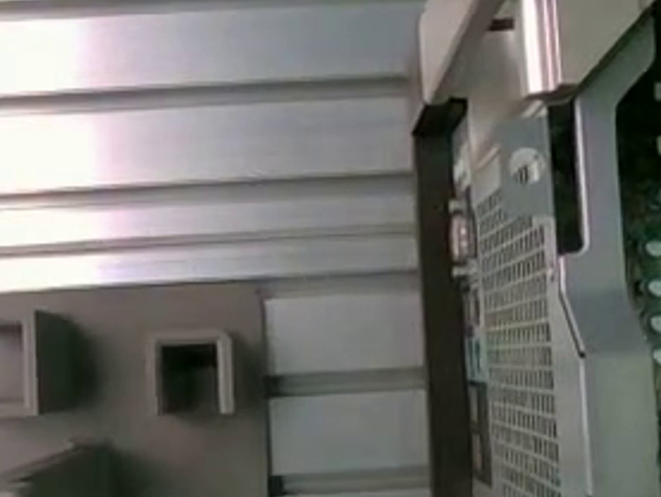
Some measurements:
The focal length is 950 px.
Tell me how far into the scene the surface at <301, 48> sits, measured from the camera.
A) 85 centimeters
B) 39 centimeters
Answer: B)
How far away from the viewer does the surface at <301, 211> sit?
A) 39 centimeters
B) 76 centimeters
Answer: A)
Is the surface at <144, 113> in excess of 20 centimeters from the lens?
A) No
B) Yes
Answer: B)
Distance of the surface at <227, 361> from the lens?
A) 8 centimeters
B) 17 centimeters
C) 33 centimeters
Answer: C)
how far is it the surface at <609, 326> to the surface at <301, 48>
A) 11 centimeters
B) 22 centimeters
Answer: B)
